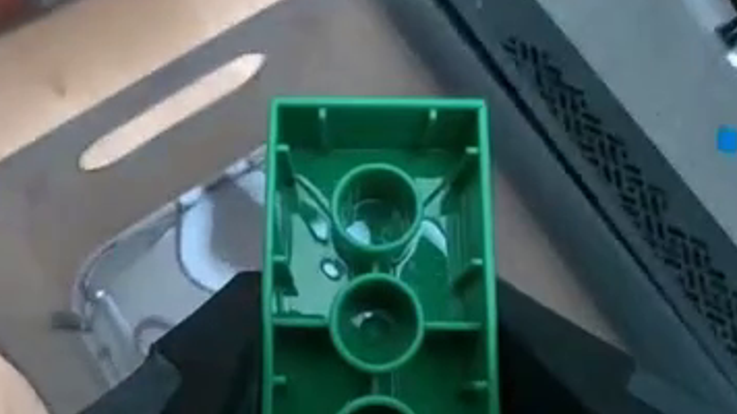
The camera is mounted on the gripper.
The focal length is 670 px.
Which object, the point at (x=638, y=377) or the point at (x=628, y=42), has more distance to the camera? the point at (x=628, y=42)
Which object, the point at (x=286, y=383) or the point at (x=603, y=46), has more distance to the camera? the point at (x=603, y=46)
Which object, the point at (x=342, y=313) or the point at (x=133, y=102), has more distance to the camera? the point at (x=133, y=102)
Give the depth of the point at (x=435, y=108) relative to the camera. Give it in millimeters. 96 mm
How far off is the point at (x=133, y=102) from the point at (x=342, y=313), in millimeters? 99 mm
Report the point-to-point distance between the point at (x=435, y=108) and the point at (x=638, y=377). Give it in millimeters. 44 mm
